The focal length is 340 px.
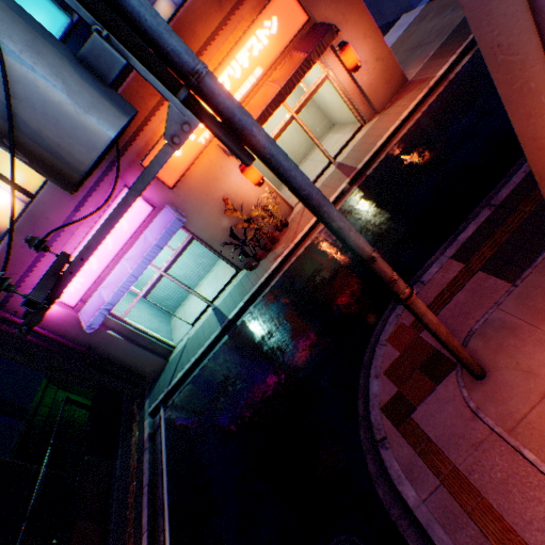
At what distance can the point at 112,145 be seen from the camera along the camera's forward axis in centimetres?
299

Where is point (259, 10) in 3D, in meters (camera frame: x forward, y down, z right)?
(11.39, -8.28, -0.37)

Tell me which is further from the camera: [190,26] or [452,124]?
[190,26]

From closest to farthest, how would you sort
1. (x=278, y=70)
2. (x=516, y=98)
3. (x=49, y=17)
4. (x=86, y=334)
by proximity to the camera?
(x=516, y=98) < (x=49, y=17) < (x=278, y=70) < (x=86, y=334)

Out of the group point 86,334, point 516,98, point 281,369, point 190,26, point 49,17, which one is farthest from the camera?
point 86,334

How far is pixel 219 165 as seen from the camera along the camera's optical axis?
12362 millimetres

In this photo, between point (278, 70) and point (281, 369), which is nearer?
point (281, 369)

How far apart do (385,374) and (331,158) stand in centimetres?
971

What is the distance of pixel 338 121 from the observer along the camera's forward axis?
15.3 m

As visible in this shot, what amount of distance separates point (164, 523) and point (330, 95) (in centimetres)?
1549

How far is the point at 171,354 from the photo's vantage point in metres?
14.3

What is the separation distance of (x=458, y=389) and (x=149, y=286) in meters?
11.1

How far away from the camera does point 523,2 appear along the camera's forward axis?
9.69ft

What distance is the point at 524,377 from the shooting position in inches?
183

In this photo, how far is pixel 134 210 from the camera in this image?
1186 centimetres

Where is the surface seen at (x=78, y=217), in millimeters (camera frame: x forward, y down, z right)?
(11352, -1726, -6158)

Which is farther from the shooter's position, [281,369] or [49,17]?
[49,17]

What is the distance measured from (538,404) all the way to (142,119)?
470 inches

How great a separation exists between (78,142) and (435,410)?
5743mm

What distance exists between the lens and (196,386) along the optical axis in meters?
11.7

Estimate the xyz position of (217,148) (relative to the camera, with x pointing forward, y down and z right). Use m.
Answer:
(12.15, -4.22, -1.88)

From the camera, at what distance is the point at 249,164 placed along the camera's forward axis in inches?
122

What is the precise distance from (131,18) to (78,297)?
462 inches
